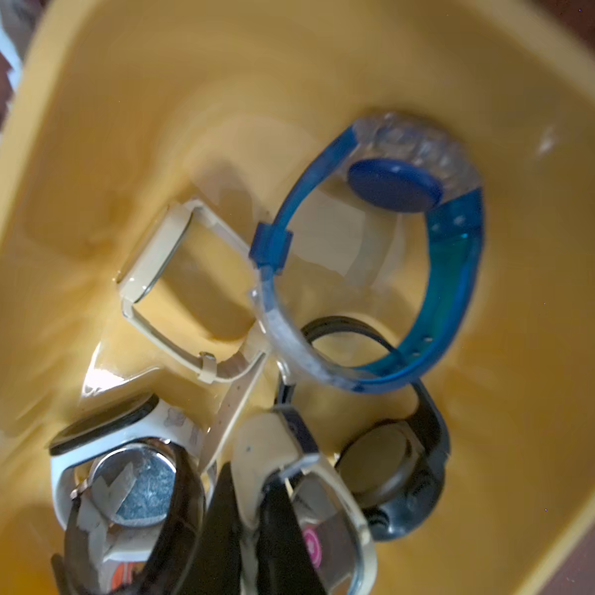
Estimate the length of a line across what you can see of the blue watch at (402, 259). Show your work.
Actual span ≈ 6.2 cm
Endpoints: (270, 223), (475, 280)
Span in pixels = sqrt((475 - 270)^2 + (280 - 223)^2) = 213 px
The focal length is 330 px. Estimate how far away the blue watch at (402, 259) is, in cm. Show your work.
Distance = focal length * actual span / span in pixels = 330 * 6.2 / 213 = 9.6 cm
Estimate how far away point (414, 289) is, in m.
0.139
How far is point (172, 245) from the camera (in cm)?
10.4
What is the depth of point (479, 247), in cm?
9.8
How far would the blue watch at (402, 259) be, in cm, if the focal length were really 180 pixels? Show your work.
Distance = focal length * actual span / span in pixels = 180 * 6.2 / 213 = 5.2 cm
